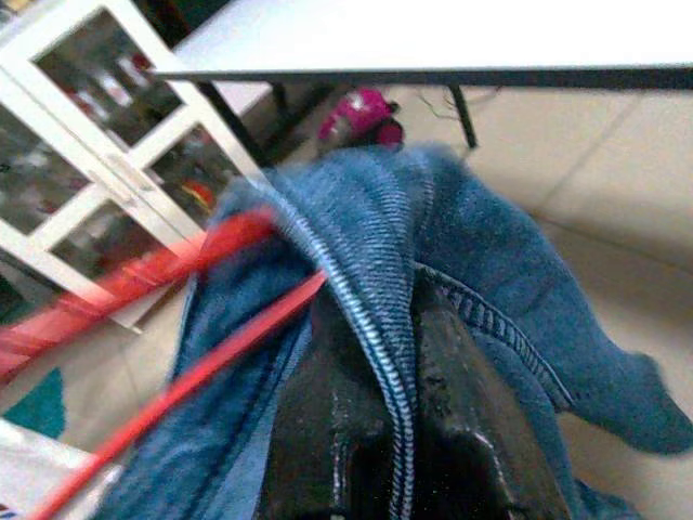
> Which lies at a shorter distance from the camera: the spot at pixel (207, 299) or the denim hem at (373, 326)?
the denim hem at (373, 326)
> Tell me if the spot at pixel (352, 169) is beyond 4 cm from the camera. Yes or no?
yes
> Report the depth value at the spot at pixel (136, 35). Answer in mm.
around 1187 mm
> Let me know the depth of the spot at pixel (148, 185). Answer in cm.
around 134.1 cm
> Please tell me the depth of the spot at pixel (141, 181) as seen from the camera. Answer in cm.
around 132.7 cm
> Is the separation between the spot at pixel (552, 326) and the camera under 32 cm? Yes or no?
yes
